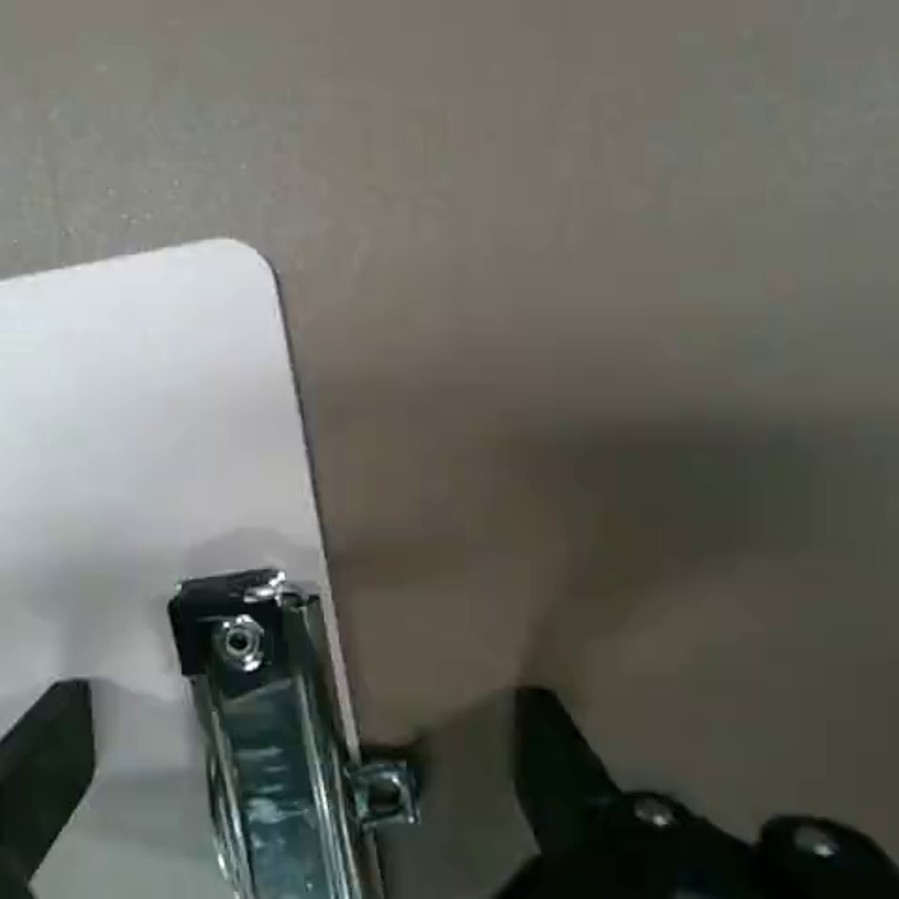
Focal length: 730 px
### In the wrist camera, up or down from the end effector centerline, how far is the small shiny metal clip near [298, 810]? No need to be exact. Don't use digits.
Down by ten millimetres.

